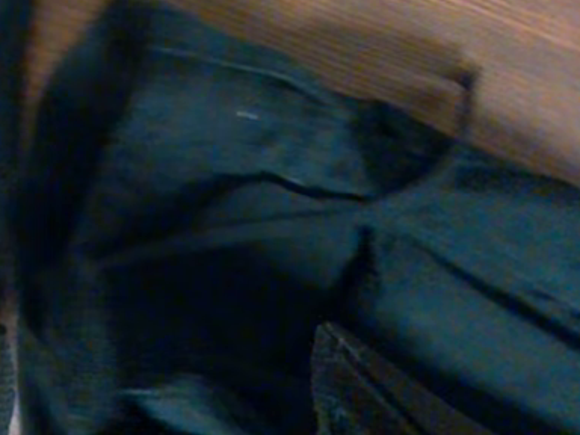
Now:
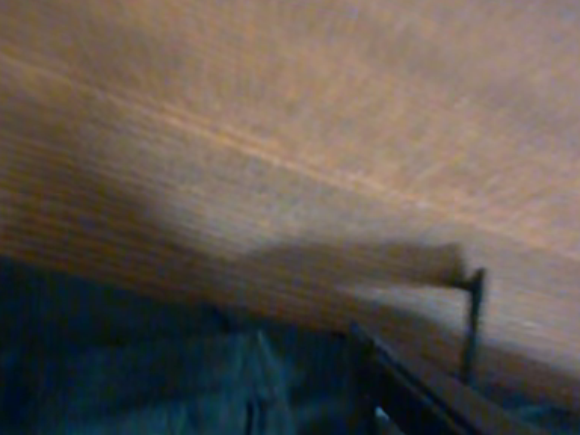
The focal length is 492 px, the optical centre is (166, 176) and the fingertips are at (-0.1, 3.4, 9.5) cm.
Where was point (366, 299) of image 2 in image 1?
[388, 78]
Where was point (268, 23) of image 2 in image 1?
out of view
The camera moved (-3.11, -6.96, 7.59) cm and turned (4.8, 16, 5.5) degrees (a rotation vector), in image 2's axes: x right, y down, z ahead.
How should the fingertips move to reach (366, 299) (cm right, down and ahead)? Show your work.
In image 1: (388, 78)
Lens distortion: small
Without the rotation = (388, 78) rotated by (-4.8, -16, -5.5) degrees = (229, 114)
Shift in y = 114 - 299 = -185 px
Pixels from centre = 114 - 176 = -62 px
Depth = (focal length * move down - pixels from centre * move ahead) / shift = (492 * (-6.96) - (-62) * 7.59) / (-185) = (-3424.32 - (-470.58)) / (-185) = -2953.74 / (-185) = 16.0 cm
Right of the camera = (x - centre x) * depth / focal length = (366 - 166) * 16.0 / 492 = 6.5 cm
Down from the camera = (y - centre y) * depth / focal length = (299 - 176) * 16.0 / 492 = 4.0 cm
Offset = (right, down, depth) - fingertips = (6.5, 4.0, 16.0) - (-0.1, 3.4, 9.5) = (6.6, 0.6, 6.5) cm
Is that point where the fingertips would close? no
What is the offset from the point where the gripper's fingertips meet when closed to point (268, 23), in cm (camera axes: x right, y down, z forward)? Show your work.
In image 1: out of view, so can't triangulate
Depth by eye: about 14.3 cm
Right of the camera = (x - centre x) * depth / focal length = (268 - 166) * 14.3 / 492 = 3.0 cm
Down from the camera = (y - centre y) * depth / focal length = (23 - 176) * 14.3 / 492 = -4.4 cm
Offset = (right, down, depth) - fingertips = (3.0, -4.4, 14.3) - (-0.1, 3.4, 9.5) = (3.1, -7.8, 4.8) cm
Is that point where the fingertips would close? no
